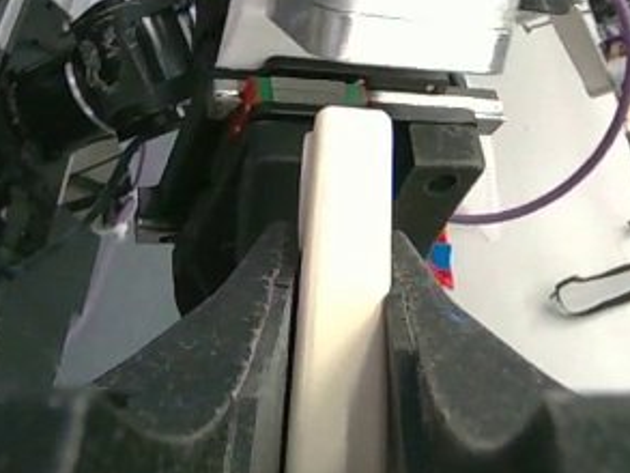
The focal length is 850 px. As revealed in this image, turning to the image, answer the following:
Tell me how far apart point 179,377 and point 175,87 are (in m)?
0.431

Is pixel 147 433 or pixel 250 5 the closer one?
pixel 147 433

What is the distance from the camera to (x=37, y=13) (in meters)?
0.600

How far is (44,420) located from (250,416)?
1.38 inches

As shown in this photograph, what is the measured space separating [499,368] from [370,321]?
0.027 m

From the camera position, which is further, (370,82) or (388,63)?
(370,82)

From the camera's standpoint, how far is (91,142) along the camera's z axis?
1.829 ft

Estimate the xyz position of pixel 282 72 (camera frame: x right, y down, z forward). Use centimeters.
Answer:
(-0.8, -4.0, 20.3)

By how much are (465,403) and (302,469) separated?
0.102 feet

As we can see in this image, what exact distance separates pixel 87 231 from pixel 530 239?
206.0 cm

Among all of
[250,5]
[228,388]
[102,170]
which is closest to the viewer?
[228,388]

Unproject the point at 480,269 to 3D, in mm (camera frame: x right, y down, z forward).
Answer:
(490, 95, 2496)

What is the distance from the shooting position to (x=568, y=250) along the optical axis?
243.9 centimetres

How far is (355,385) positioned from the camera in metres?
0.104

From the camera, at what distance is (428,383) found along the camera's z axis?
0.079 metres

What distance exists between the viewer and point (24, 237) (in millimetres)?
537

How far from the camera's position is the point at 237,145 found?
203mm

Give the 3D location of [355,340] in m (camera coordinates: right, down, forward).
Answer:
(0.005, 0.013, 0.107)

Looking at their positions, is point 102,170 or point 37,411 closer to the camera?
point 37,411

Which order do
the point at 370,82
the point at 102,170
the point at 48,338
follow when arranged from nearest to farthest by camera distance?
the point at 370,82, the point at 48,338, the point at 102,170

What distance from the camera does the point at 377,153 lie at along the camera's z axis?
0.126 m

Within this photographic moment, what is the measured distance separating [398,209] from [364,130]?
0.090 metres

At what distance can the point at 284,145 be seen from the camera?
19.4cm
